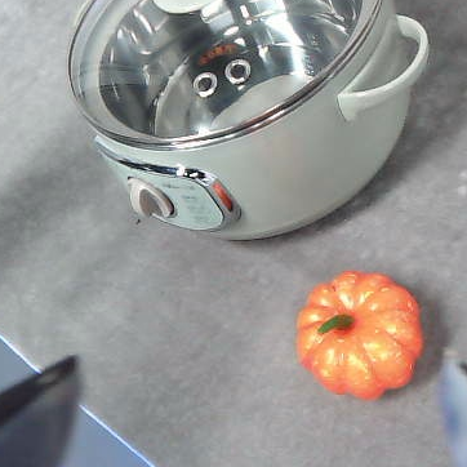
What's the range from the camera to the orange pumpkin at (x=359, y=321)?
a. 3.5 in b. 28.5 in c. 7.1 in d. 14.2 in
d. 14.2 in
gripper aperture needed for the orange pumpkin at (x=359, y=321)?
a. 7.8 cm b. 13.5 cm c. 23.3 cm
a. 7.8 cm
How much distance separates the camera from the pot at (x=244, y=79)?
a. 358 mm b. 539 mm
b. 539 mm
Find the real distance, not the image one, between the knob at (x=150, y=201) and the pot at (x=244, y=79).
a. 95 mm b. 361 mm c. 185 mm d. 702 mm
c. 185 mm
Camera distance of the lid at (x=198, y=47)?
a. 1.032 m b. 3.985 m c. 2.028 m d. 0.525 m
d. 0.525 m
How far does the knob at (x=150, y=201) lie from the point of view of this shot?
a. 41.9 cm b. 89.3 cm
a. 41.9 cm
